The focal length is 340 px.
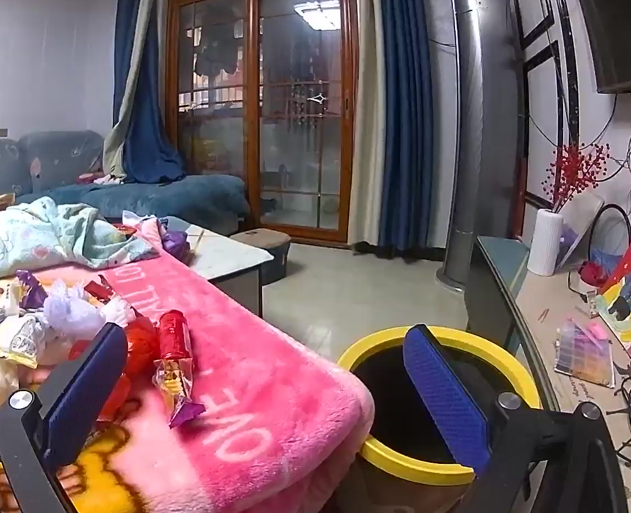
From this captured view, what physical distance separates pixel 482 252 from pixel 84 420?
4.190ft

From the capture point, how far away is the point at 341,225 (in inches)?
98.54

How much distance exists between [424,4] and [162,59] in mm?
2193

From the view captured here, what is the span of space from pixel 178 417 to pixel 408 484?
241 mm

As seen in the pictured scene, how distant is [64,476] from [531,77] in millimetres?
2205

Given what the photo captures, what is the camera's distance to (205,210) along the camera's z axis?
6.670 feet

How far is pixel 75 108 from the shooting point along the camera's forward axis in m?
2.535

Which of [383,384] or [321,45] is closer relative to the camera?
[383,384]

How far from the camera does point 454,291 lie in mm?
1812

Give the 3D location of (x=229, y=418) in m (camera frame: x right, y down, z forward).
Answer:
(-0.068, 0.138, 0.256)

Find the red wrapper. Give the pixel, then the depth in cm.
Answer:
(173, 341), 30.9 cm

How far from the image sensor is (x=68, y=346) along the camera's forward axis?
24.9cm

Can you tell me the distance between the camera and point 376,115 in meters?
1.944

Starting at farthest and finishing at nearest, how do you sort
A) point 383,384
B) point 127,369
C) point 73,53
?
1. point 73,53
2. point 383,384
3. point 127,369

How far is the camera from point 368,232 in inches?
87.17

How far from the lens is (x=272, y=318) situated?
1.496 metres

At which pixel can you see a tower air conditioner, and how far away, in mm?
[485,121], 1520 mm

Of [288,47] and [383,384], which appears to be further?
[288,47]

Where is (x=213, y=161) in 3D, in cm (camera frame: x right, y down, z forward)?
(-86.6, -81.5, 272.6)

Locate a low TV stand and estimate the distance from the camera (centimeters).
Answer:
[545,314], 67.9 centimeters
